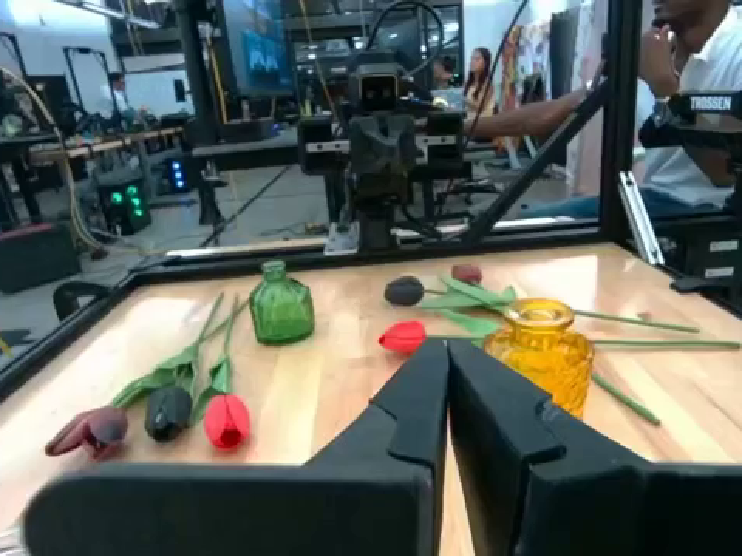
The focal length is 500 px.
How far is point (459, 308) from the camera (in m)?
0.575
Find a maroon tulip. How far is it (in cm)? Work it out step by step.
Location: (96, 427)
Edges: (57, 432), (125, 432)
Apparent size = 125 - 57 = 68 px
True size ≈ 5.0 cm
Depth = focal length * true size / apparent size = 500 * 5.0 / 68 = 36.8 cm
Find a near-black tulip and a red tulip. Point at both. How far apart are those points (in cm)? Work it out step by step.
Near-black tulip: pixel (169, 403), depth ≈ 39.6 cm
Red tulip: pixel (228, 414), depth ≈ 37.6 cm
Difference in the image plane ≈ 5.4 cm
Depth difference = 39.6 - 37.6 = 2.0 cm
Total distance = sqrt(difference in the image plane^2 + depth difference^2) = sqrt(5.4^2 + 2.0^2) = 5.8 cm
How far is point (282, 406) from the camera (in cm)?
42.9
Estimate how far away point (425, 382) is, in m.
0.083
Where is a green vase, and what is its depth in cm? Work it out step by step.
Location: (282, 309)
Edges: (282, 263), (282, 343)
Apparent size = 343 - 263 = 80 px
True size ≈ 8.7 cm
Depth = focal length * true size / apparent size = 500 * 8.7 / 80 = 54.4 cm
